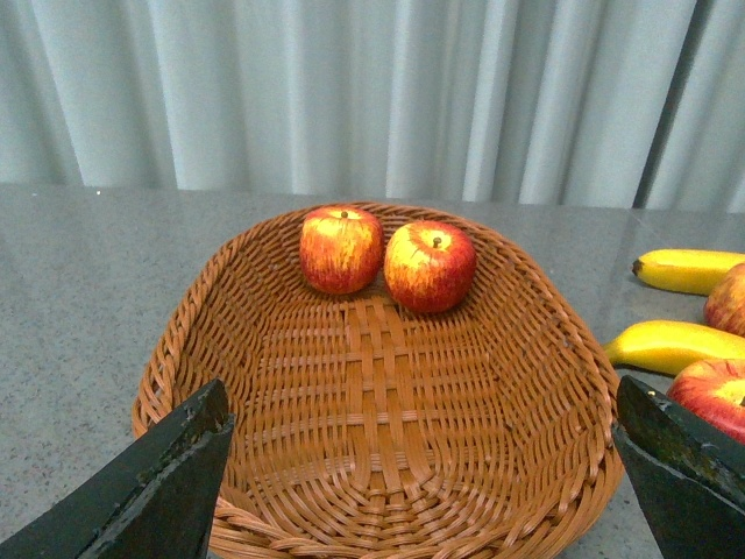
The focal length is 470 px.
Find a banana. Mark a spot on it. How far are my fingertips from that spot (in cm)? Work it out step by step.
Where the fingertips would meet: at (412, 384), depth: about 10.2 cm
Banana: at (687, 270), depth: about 43.4 cm
Forward = object depth - fingertip depth = 43.4 - 10.2 = 33.2 cm
Right of the fingertips: about 28.9 cm
Down from the fingertips: about -3.6 cm
Total distance = sqrt(forward^2 + right^2 + down^2) = sqrt(33.2^2 + 28.9^2 + (-3.6)^2) = 44.2 cm
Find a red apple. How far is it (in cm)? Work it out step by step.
Position in the image: (431, 255)
Opposite edges: (384, 267), (475, 267)
Apparent size = 475 - 384 = 91 px
Actual size: about 6.8 cm
Distance = focal length * actual size / apparent size = 470 * 6.8 / 91 = 35.1 cm
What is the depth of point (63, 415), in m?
0.292
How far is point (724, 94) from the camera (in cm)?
59.2
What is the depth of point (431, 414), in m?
0.283
